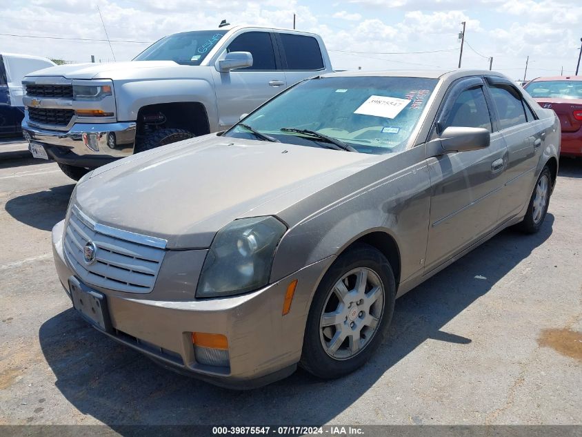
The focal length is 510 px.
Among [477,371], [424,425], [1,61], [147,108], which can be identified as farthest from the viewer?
[1,61]

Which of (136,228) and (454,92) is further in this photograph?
(454,92)

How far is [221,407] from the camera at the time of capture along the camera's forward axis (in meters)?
2.49

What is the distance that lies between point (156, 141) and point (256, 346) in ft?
12.5

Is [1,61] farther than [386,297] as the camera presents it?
Yes

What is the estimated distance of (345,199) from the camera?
258cm

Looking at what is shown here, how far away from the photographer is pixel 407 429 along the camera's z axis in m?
2.35

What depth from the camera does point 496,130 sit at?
4015 millimetres

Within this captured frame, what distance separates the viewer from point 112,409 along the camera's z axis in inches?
97.3

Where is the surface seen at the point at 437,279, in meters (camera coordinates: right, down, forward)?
(1.17, 0.48, 4.05)

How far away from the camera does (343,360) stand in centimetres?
268

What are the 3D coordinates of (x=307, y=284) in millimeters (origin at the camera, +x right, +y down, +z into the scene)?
(74, 302, 2314)

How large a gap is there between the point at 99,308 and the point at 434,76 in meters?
2.66

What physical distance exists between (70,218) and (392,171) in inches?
74.2

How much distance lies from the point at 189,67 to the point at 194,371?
4454mm

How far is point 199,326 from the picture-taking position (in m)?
2.16

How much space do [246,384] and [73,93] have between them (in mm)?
4240

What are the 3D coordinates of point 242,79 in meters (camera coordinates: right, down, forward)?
(-0.61, -1.74, 6.38)

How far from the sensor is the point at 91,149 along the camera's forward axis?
5.24 meters

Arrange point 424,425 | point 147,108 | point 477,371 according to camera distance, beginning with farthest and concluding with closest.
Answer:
point 147,108
point 477,371
point 424,425

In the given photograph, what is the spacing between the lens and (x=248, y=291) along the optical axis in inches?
85.7

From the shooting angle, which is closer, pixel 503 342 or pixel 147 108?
pixel 503 342

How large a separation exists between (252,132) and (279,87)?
3283 mm
